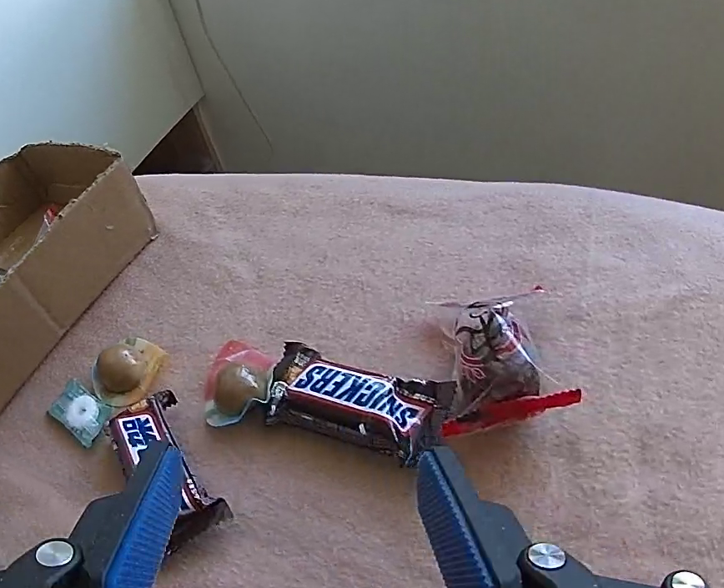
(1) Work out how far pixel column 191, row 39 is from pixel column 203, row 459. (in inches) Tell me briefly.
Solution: The distance is about 27.9 inches.
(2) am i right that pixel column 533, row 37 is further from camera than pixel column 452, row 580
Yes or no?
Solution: Yes
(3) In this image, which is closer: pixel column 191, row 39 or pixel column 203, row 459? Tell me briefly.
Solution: Pixel column 203, row 459, I think.
